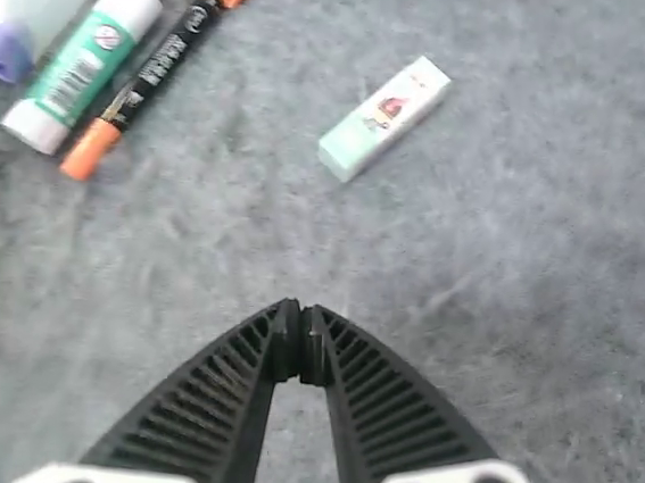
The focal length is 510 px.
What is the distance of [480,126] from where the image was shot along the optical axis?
0.703 ft

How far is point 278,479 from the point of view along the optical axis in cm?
18.1

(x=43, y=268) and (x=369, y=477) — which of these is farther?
(x=43, y=268)

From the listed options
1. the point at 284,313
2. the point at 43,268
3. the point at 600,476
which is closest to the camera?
the point at 284,313

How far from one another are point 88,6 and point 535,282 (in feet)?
0.756

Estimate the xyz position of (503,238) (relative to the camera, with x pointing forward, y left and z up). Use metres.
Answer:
(0.200, -0.071, 0.001)

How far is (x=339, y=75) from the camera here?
22.4 cm

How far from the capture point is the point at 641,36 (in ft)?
0.734

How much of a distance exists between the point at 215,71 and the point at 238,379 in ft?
0.541

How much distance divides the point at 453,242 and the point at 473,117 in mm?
57

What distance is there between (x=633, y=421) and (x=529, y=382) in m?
0.038

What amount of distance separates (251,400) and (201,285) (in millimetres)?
109

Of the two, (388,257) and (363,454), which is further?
(388,257)

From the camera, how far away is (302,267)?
0.200 meters

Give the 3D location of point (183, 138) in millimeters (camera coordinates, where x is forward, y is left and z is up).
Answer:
(218, 58, 44)

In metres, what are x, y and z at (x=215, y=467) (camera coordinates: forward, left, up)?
(0.080, 0.016, -0.035)

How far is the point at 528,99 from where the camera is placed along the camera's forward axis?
0.217m

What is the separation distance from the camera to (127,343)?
0.639 ft

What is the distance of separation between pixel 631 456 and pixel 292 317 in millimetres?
139

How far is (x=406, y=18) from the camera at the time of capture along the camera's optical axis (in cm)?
23.0

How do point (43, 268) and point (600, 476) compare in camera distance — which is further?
point (43, 268)

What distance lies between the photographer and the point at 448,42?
8.92 inches

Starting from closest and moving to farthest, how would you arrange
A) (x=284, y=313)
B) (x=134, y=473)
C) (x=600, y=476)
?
(x=134, y=473), (x=284, y=313), (x=600, y=476)
